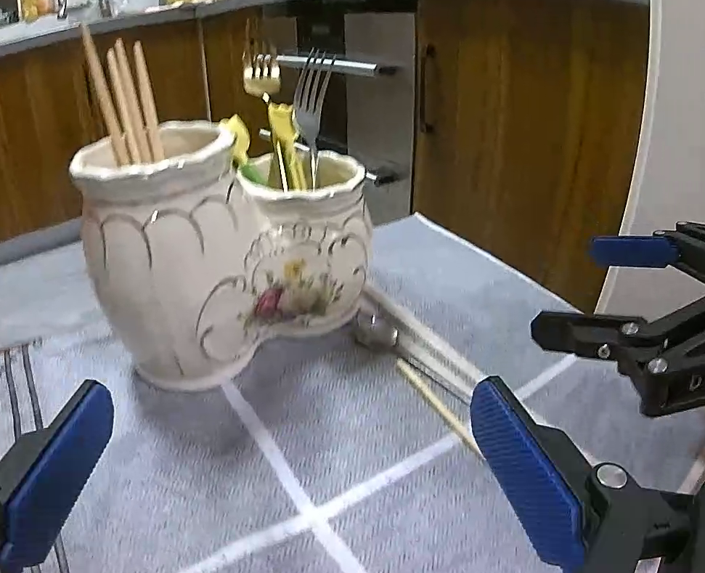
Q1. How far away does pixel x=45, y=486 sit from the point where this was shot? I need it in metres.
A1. 0.066 metres.

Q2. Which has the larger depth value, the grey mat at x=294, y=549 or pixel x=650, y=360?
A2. The more distant is the grey mat at x=294, y=549.

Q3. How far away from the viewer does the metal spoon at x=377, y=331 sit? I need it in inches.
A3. It's roughly 11.4 inches from the lens.

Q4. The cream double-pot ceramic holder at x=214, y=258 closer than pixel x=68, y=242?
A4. yes

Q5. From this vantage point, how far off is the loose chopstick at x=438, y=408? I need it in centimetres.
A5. 23.4 centimetres, roughly.

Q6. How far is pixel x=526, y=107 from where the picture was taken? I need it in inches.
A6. Somewhere near 22.0 inches.

